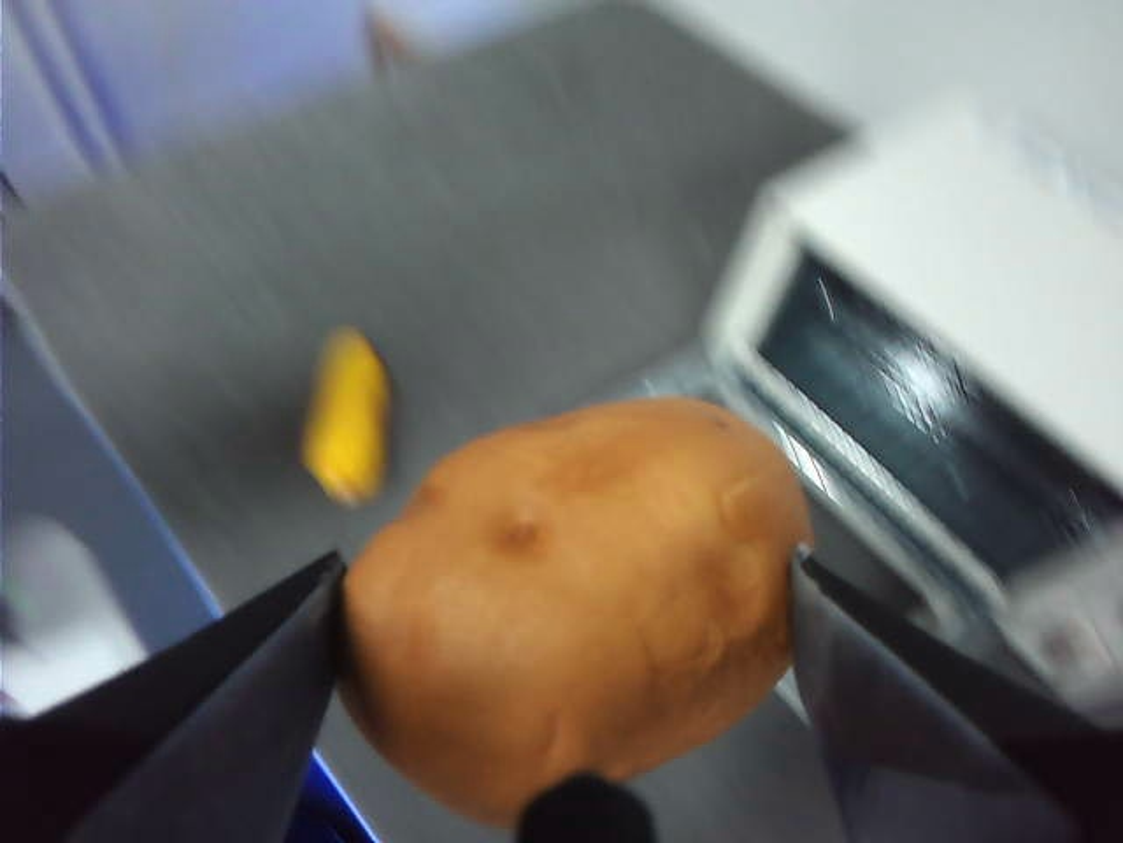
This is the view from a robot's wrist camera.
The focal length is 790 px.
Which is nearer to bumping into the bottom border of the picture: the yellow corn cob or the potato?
the potato

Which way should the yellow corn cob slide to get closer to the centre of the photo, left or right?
right

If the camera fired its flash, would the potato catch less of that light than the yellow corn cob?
no

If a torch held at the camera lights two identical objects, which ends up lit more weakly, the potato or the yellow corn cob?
the yellow corn cob

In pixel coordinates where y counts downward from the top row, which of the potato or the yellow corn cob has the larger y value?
the potato

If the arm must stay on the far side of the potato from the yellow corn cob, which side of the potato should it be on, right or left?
right

